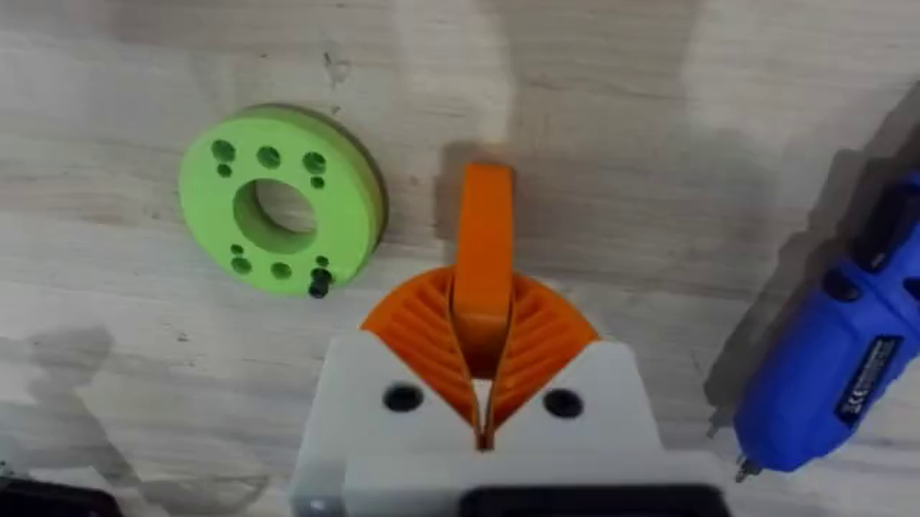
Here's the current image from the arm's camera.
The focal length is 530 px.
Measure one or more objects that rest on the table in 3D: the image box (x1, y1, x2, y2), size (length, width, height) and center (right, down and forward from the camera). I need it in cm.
- green round disc: [180, 108, 384, 294]; [8.6, 8.2, 2.0]; [-7.7, -2.6, 23.7] cm

